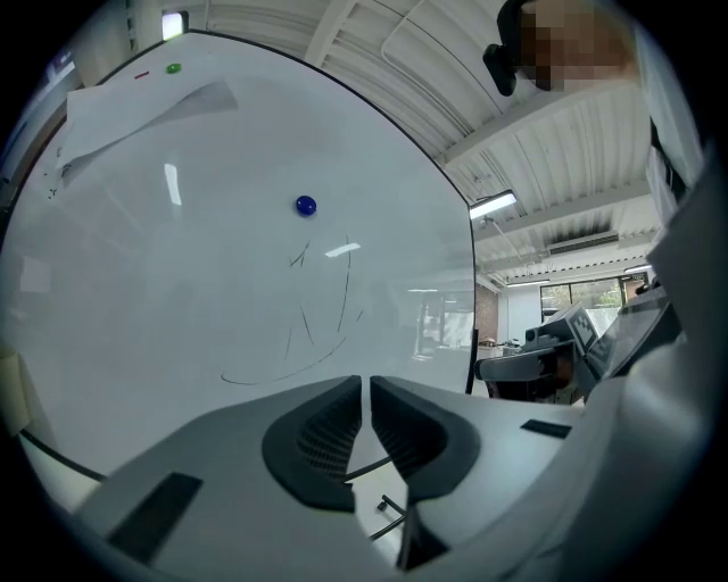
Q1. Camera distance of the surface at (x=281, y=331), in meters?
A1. Approx. 0.201 m

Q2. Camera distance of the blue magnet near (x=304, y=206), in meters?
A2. Approx. 0.223 m

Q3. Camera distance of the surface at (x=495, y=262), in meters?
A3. Approx. 4.034 m

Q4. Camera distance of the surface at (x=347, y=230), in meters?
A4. Approx. 0.274 m

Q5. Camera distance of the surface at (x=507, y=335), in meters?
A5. Approx. 4.787 m

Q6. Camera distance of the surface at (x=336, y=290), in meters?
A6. Approx. 0.253 m

